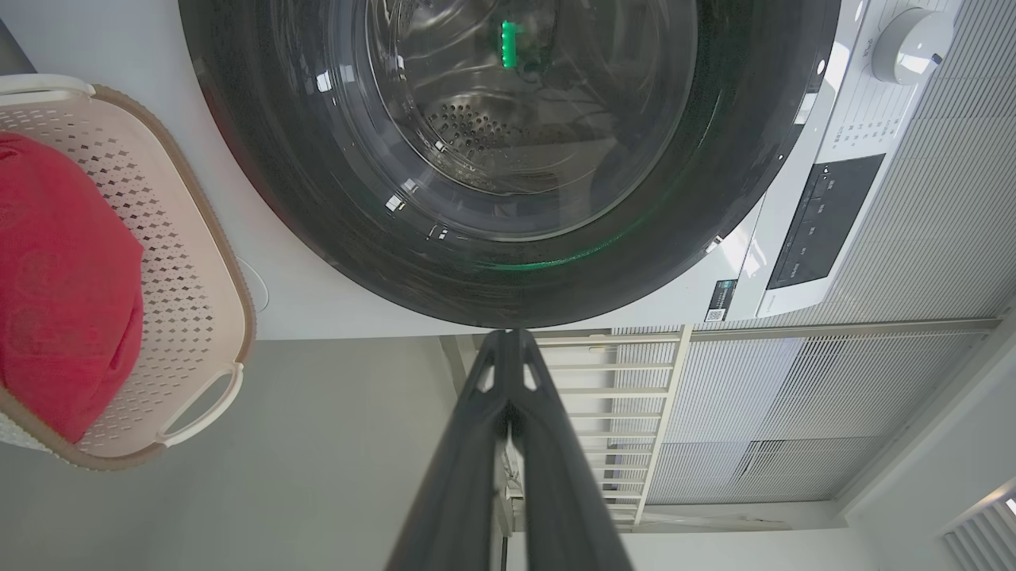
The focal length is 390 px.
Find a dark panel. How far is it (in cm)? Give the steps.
Pixel: (825, 214)
Opposite edges: (794, 285), (849, 160)
Size in pixels = sqrt((849 - 794)^2 + (285 - 160)^2) = 137 px
True size ≈ 15.2 cm
Depth = focal length * true size / size in pixels = 390 * 15.2 / 137 = 43.3 cm
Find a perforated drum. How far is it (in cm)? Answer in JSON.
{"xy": [475, 127], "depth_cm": 38.3}
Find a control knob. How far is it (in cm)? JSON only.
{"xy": [908, 44], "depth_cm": 29.5}
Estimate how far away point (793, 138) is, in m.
0.303
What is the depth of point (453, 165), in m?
0.401
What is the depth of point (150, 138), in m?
0.340
